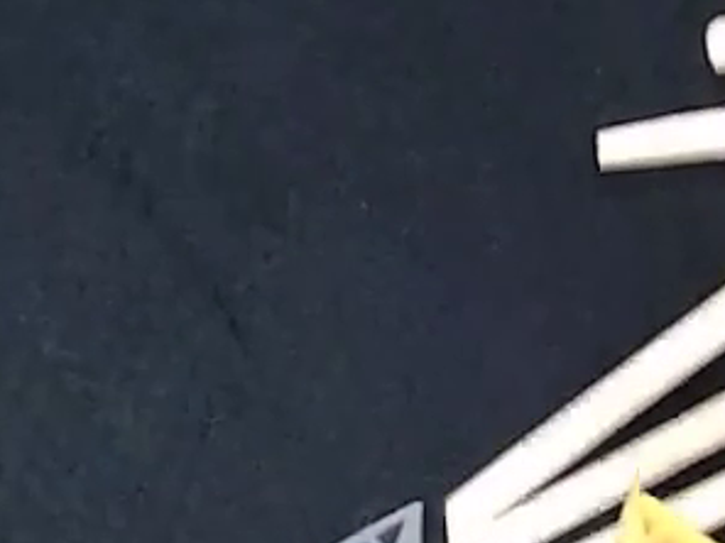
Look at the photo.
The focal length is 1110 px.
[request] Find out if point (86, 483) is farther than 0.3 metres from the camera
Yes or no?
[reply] No.
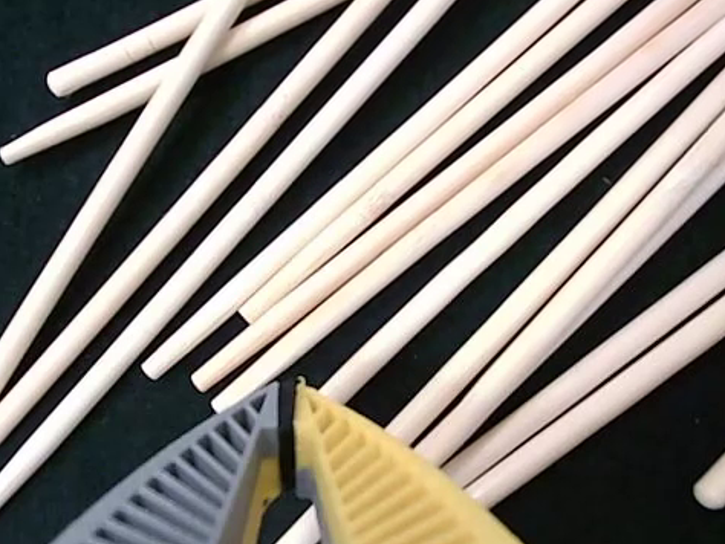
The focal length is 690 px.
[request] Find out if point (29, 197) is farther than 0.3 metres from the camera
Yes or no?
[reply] No.
